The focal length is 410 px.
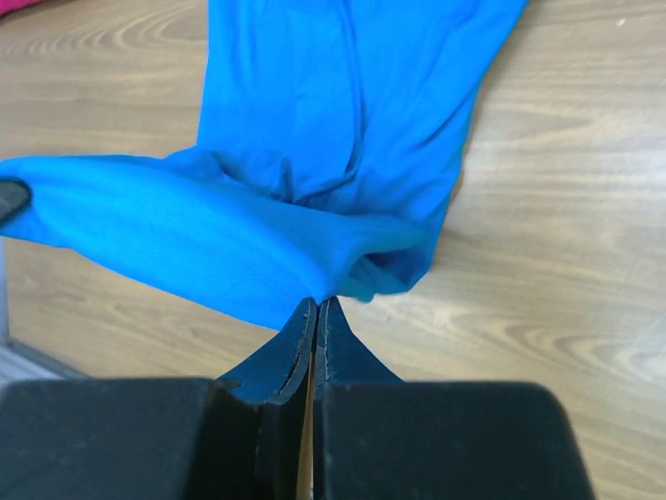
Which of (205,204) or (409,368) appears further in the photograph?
(409,368)

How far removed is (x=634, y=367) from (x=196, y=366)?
0.364 metres

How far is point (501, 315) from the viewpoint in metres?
0.272

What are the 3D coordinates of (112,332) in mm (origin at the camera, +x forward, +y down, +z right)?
(470, 92, -256)

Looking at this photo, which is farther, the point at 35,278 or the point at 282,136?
the point at 35,278

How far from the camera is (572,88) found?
237 mm

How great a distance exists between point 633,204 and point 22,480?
0.282 meters

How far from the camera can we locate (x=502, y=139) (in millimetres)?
258

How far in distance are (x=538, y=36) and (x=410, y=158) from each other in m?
0.102

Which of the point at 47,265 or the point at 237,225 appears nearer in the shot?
the point at 237,225

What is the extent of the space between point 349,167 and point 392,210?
0.152ft

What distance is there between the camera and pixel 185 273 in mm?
207

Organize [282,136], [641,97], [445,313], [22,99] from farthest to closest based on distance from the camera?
[22,99]
[282,136]
[445,313]
[641,97]

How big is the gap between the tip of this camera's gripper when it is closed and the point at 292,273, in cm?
3.2

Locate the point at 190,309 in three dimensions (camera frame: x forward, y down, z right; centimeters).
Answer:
(40.6, 5.6, -14.2)

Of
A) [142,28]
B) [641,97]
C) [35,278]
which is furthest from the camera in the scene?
[35,278]

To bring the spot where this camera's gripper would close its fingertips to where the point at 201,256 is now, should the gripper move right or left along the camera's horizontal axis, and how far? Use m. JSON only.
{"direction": "left", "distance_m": 0.061}

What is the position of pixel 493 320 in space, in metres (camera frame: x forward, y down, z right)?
(0.274, 0.045, 0.106)

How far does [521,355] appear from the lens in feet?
0.882

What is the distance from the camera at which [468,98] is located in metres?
0.254

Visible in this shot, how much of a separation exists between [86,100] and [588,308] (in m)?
0.505

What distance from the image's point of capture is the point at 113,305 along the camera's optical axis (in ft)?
1.518

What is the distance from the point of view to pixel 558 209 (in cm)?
24.9

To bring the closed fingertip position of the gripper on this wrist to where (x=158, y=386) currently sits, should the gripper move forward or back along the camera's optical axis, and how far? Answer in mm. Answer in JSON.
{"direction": "back", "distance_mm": 115}

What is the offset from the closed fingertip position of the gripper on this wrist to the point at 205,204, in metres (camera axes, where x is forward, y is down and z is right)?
(0.054, -0.043, -0.059)

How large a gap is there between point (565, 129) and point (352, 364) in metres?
0.227

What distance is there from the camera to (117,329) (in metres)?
0.465
